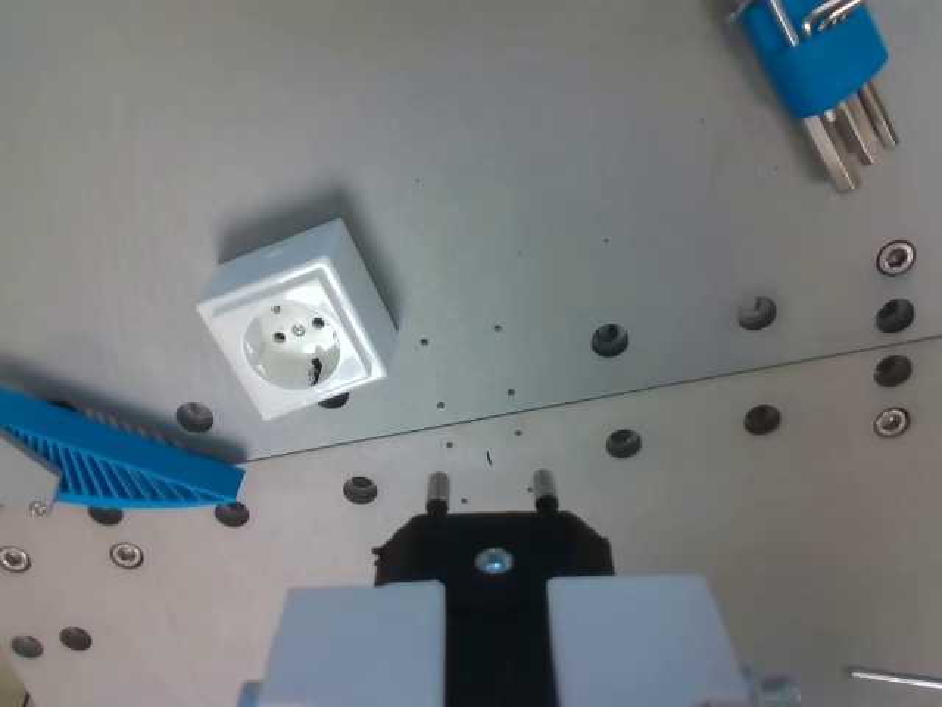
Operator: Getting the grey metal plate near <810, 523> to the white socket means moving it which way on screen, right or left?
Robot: Left.
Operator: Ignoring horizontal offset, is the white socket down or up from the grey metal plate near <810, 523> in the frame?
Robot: Up.
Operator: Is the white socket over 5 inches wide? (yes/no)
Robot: No.
